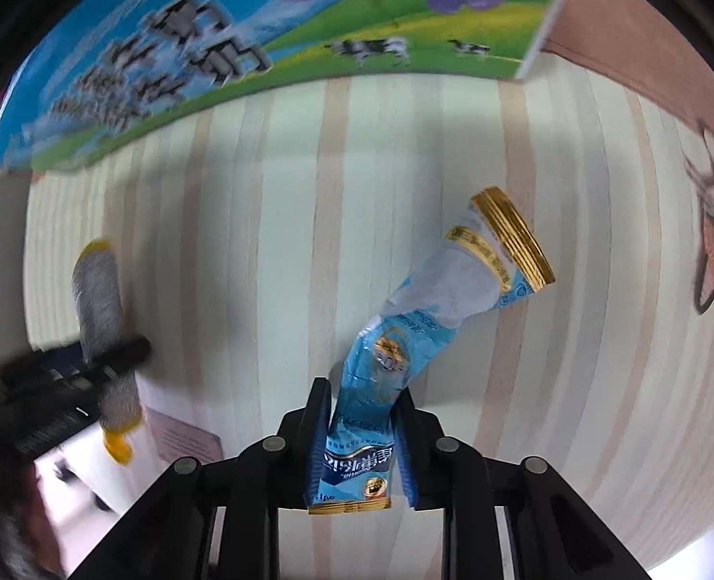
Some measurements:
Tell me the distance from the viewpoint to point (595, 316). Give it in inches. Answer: about 4.3 in
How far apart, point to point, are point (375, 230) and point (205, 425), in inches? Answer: about 6.3 in
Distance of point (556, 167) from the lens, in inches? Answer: about 4.3 in
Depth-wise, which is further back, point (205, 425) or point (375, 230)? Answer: point (205, 425)
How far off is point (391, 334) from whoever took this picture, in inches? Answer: about 3.9 in
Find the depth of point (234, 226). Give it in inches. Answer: about 5.7 in
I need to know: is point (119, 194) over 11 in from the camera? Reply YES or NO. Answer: NO
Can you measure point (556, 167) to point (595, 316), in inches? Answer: about 2.9 in
